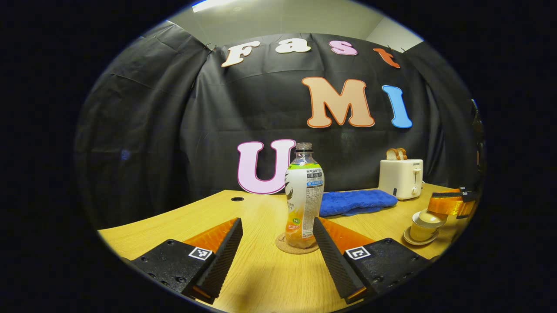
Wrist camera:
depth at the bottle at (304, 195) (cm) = 17.6
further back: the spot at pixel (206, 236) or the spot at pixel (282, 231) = spot at pixel (282, 231)
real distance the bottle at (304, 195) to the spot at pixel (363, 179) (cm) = 56.3
